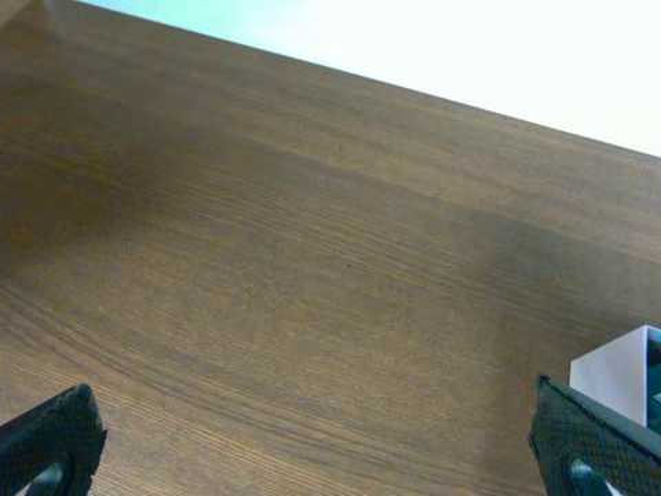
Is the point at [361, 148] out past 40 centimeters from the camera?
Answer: yes
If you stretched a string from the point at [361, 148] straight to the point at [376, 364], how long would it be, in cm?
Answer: 23.9 centimeters
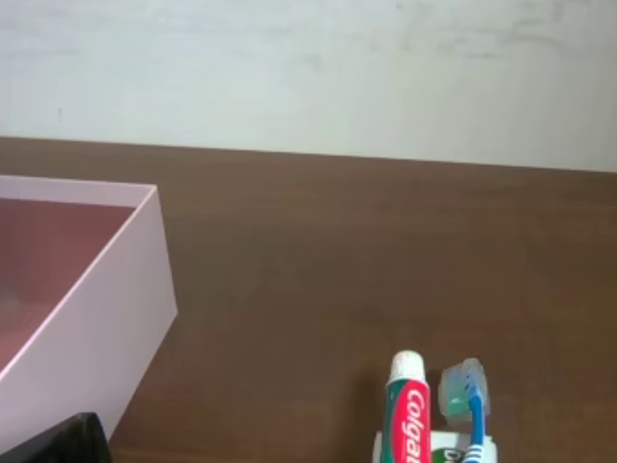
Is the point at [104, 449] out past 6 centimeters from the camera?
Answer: yes
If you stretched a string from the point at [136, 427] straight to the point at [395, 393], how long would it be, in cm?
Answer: 14.1 centimeters
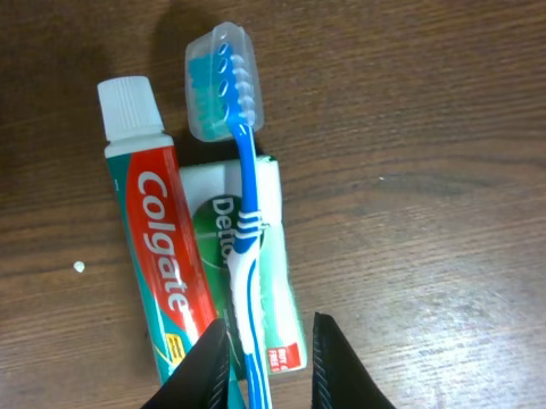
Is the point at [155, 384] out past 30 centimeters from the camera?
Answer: no
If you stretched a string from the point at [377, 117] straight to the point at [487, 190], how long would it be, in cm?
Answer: 6.0 centimeters
